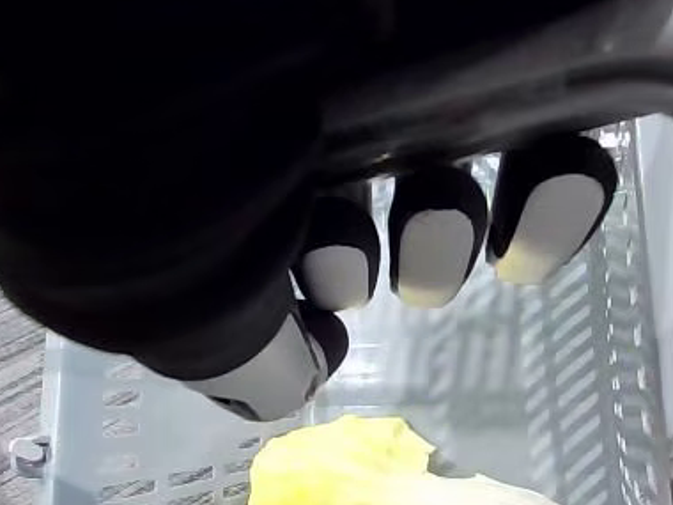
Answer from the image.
From where this photo was taken, how far away is the spot at (500, 117)? (Unit: inches)
2.6 inches

What's the depth of the spot at (578, 408) in this frame? (Unit: inches)
12.8 inches

Which is the more faraway one, the spot at (16, 424) or the spot at (94, 383)?
the spot at (16, 424)

In this picture, how far from the camera is the spot at (137, 271)? (Unit: inches)
2.3 inches

whats closer to the camera the spot at (286, 385) or the spot at (487, 119)
the spot at (487, 119)

